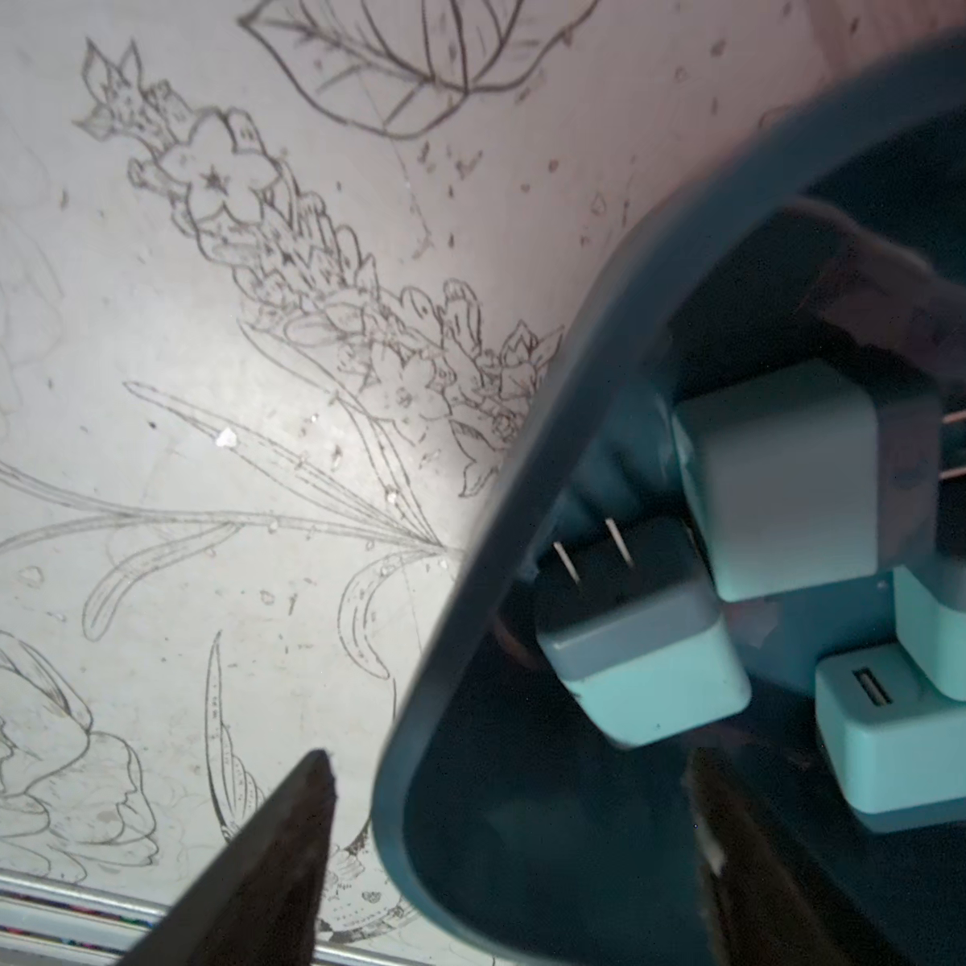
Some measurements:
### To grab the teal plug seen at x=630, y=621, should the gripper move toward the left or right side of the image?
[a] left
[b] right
[b] right

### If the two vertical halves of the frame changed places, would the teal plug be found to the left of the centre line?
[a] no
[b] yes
[b] yes

